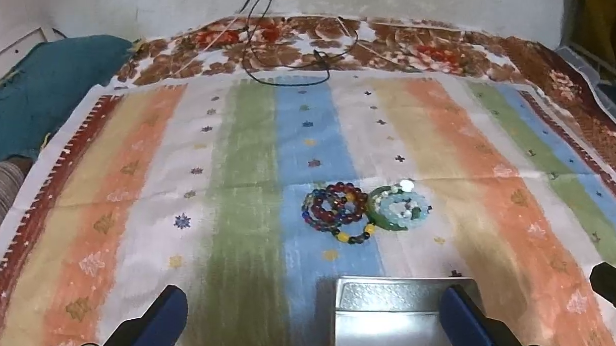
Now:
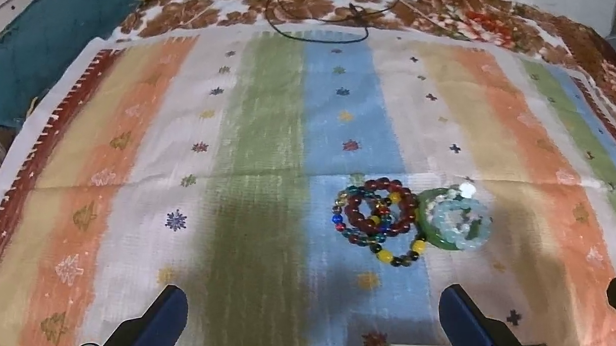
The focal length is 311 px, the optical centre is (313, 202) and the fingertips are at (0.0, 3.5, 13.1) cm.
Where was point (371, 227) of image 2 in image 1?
[331, 217]
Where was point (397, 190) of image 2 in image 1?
[351, 190]
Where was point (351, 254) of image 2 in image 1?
[317, 238]
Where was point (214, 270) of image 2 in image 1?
[213, 254]
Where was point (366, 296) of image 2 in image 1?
[330, 265]
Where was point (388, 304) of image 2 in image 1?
[347, 270]
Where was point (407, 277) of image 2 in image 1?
[361, 250]
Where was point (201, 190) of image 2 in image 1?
[200, 199]
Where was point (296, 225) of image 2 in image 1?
[274, 220]
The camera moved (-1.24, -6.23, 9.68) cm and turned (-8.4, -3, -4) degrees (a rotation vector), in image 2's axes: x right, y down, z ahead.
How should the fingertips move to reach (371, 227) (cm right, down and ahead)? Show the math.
In image 1: (331, 217)
Lens distortion: small
Corrected for the turn = (331, 217) rotated by (8.4, 3, 4) degrees = (348, 173)
Shift in y = 173 - 227 = -54 px
Pixels from centre = 173 - 202 = -29 px
Depth = (focal length · move down - pixels from centre · move ahead) / shift = (311 · (-6.23) - (-29) · 9.68) / (-54) = (-1937.53 - (-280.72)) / (-54) = -1656.81 / (-54) = 30.7 cm
Right of the camera = (x - centre x) · depth / focal length = (371 - 313) · 30.7 / 311 = 5.7 cm
Down from the camera = (y - centre y) · depth / focal length = (227 - 202) · 30.7 / 311 = 2.5 cm
From the fingertips = (right, down, depth) - fingertips = (5.7, 2.5, 30.7) - (0.0, 3.5, 13.1) = (5.7, -1.0, 17.6) cm
Would the fingertips close on that exact spot? no
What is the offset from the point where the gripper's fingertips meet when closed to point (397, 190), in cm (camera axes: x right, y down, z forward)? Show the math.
In image 1: (351, 190)
Lens distortion: small
Corrected for the turn = (351, 190) rotated by (8.4, 3, 4) degrees = (371, 147)
Shift in y = 147 - 190 = -43 px
Pixels from centre = 147 - 202 = -55 px
Depth = (focal length · move down - pixels from centre · move ahead) / shift = (311 · (-6.23) - (-55) · 9.68) / (-43) = (-1937.53 - (-532.4)) / (-43) = -1405.13 / (-43) = 32.7 cm
Right of the camera ≈ 9.1 cm
Down from the camera ≈ -1.4 cm
From the fingertips = (right, down, depth) - fingertips = (9.1, -1.4, 32.7) - (0.0, 3.5, 13.1) = (9.1, -4.9, 19.6) cm
Would the fingertips close on that exact spot? no
